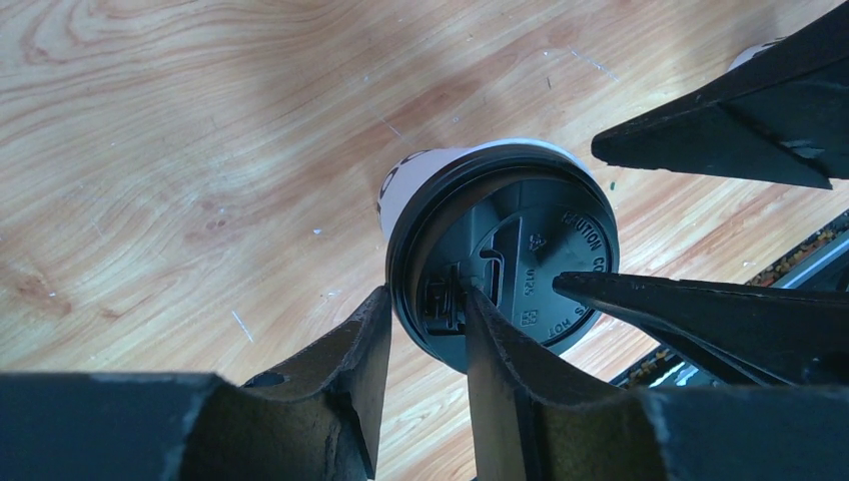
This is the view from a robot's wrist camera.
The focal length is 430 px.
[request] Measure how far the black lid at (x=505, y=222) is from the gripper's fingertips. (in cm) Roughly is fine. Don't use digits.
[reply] four centimetres
